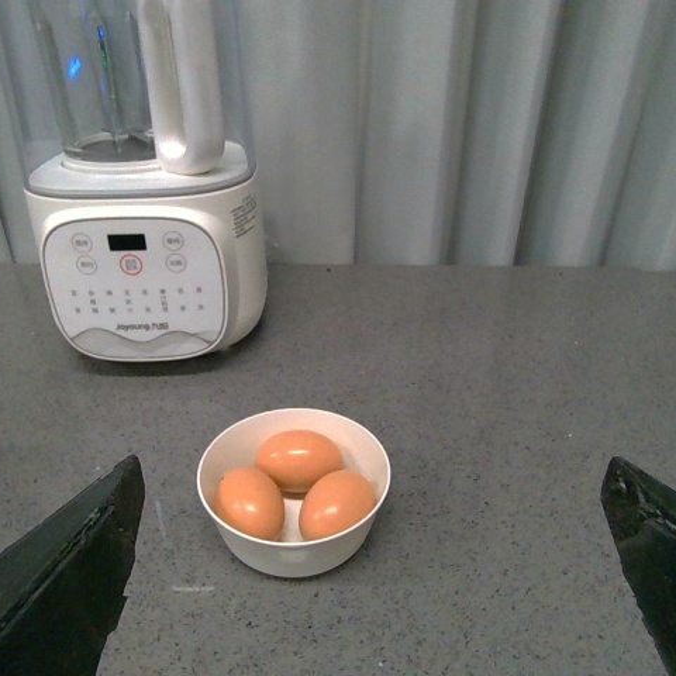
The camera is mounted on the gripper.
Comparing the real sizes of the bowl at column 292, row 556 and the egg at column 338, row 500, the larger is the bowl.
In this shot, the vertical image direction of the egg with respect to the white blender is down.
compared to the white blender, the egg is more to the right in this shot.
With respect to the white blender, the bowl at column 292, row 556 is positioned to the right in the frame.
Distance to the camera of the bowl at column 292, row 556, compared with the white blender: closer.
